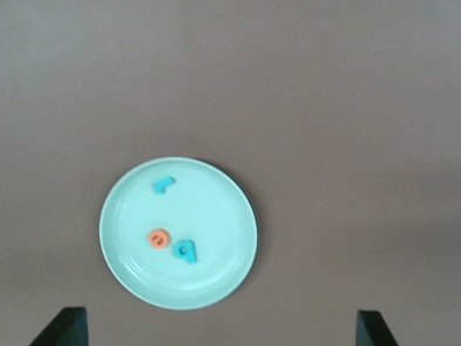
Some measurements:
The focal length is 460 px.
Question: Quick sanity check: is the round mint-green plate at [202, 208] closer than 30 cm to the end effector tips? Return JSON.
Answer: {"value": false}

